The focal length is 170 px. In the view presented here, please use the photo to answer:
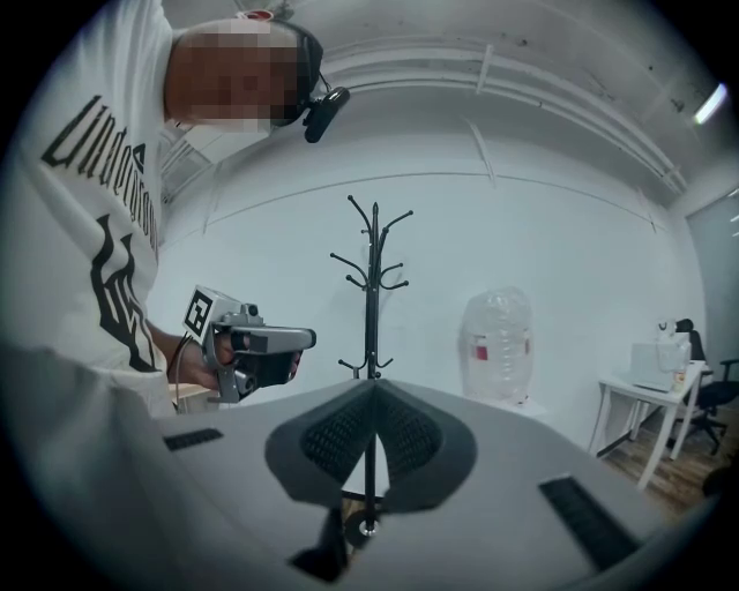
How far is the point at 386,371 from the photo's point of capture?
33.76 inches

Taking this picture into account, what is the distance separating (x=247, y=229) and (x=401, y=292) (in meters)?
1.29

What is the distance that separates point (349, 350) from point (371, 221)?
2.421ft

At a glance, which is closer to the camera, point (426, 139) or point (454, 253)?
point (454, 253)

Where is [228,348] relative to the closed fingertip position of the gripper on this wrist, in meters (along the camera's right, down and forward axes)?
(-0.182, 0.019, 0.079)

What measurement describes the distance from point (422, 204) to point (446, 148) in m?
0.55

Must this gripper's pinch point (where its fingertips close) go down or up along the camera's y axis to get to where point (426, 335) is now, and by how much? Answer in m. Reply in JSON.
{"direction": "down", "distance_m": 0.159}

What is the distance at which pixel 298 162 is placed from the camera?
3.864ft

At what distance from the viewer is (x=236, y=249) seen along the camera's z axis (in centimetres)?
117.5

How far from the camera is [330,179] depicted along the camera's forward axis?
108.2cm

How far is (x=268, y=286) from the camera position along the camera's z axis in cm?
105.7

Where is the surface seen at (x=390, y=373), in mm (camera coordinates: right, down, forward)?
(96, 414, 851)

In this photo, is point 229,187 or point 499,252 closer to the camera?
point 499,252

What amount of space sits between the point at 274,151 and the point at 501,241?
2.04m

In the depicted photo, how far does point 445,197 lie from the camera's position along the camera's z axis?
0.92m

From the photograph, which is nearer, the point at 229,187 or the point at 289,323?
the point at 289,323

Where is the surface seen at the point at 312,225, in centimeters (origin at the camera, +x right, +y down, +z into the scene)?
(-38.6, -43.7, 105.3)

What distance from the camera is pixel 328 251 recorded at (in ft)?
3.29

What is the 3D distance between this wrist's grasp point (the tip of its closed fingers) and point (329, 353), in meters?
0.89

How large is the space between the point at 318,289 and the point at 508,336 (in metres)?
0.95

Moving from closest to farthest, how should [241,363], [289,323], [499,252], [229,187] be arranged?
[241,363]
[499,252]
[289,323]
[229,187]

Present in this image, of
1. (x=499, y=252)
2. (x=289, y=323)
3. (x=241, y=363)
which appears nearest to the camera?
(x=241, y=363)

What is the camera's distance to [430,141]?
99.3 cm

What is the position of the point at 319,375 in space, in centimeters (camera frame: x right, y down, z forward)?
(-30.1, 47.0, 91.8)

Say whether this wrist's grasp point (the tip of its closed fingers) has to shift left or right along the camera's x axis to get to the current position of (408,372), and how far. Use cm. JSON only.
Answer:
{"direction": "right", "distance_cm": 19.0}

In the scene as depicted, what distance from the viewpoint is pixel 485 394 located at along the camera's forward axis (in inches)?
23.47

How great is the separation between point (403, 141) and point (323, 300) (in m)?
1.26
